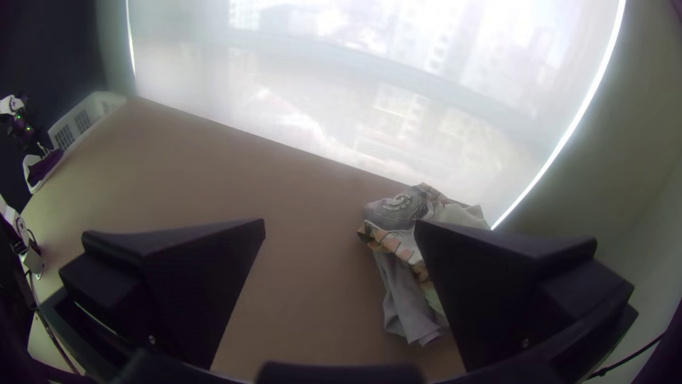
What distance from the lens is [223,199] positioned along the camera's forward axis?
1.509 feet

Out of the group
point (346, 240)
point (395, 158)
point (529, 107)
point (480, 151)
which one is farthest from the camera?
point (395, 158)

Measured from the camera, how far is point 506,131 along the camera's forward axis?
0.61 metres

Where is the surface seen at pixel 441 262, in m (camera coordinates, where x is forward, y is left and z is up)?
(0.079, -0.036, -0.036)

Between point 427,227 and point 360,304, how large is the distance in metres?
0.34

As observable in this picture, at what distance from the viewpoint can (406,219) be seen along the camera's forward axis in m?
0.42

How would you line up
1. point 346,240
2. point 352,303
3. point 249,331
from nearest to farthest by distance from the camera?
point 249,331, point 352,303, point 346,240

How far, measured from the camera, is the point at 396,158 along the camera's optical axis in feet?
2.65

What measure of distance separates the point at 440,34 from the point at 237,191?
0.61m

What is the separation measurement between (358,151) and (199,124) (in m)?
0.52

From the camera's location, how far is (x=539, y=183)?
25.70 inches

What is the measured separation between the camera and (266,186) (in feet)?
1.67

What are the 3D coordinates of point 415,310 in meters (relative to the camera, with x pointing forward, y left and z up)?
(0.302, -0.110, -0.218)

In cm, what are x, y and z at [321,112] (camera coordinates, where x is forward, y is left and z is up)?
(78.6, 6.6, 16.6)

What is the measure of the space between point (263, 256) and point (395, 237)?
0.759 ft

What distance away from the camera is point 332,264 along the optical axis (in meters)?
0.41

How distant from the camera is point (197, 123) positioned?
2.027 feet

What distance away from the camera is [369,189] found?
55.6 centimetres

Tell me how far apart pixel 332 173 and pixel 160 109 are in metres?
0.62

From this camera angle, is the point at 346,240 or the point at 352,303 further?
the point at 346,240

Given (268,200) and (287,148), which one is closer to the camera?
(268,200)

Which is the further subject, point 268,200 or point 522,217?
point 522,217

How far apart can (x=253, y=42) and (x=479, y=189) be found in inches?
35.93
